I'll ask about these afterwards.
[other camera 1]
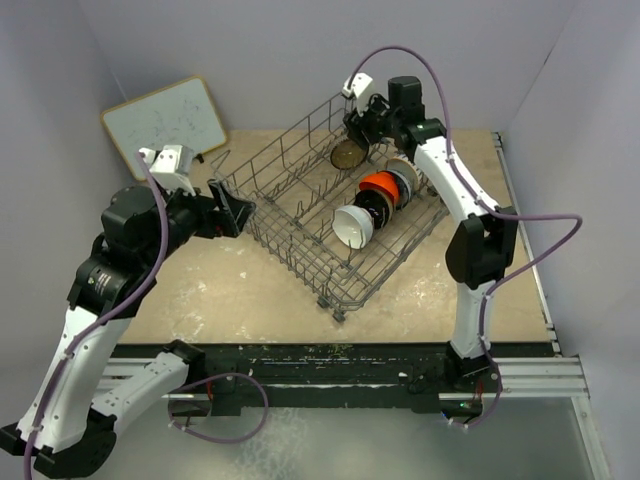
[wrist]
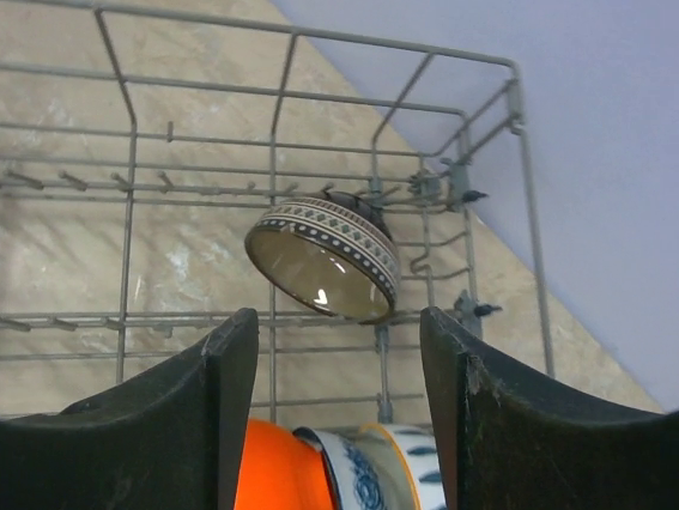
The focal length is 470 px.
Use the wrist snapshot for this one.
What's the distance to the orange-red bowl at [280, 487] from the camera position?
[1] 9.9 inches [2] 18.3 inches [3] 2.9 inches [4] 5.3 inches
1

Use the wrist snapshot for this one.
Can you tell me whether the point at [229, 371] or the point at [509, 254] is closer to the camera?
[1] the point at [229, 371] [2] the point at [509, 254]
1

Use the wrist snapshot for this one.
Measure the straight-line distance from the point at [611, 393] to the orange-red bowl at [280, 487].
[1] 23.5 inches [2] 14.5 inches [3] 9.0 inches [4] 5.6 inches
2

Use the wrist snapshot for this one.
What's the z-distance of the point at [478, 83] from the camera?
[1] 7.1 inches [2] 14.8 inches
2

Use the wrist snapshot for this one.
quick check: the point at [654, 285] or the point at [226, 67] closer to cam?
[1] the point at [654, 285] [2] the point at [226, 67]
1

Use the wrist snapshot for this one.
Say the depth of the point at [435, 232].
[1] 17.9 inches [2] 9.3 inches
1

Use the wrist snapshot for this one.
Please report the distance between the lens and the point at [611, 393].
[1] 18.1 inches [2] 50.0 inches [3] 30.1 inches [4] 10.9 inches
1

